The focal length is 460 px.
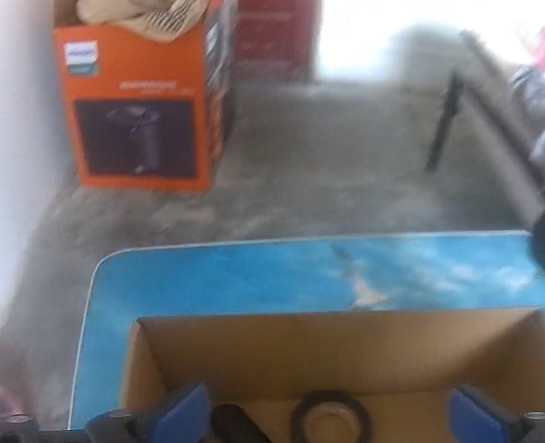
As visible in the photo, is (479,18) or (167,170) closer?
(167,170)

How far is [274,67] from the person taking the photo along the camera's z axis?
190.0 cm

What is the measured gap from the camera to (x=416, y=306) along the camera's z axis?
1.477ft

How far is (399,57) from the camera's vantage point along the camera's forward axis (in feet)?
6.108

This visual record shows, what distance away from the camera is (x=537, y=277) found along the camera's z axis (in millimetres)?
486

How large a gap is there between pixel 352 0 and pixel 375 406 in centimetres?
172.7

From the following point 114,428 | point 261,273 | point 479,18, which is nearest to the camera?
point 114,428

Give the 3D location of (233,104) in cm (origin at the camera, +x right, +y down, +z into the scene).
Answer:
(-13.9, -39.9, 155.5)

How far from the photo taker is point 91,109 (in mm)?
1188

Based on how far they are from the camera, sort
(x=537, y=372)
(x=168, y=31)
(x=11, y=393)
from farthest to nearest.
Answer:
1. (x=168, y=31)
2. (x=11, y=393)
3. (x=537, y=372)

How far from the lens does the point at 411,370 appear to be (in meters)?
0.353

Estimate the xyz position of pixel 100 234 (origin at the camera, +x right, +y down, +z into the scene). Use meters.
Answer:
(-0.469, 0.025, 1.207)

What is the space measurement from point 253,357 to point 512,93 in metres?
0.816

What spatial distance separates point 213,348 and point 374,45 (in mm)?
1791

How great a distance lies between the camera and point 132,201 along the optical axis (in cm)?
131.7

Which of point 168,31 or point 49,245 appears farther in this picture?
point 49,245

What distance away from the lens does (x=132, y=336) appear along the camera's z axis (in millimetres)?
285

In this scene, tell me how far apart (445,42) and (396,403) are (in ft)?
5.972

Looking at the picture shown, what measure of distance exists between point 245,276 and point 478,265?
265 mm

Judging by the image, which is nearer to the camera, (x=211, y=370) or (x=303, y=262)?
(x=211, y=370)

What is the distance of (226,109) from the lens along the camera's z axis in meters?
1.468

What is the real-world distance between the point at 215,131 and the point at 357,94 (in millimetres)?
785

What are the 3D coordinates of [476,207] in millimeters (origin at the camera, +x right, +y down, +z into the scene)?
(619, -55, 1332)
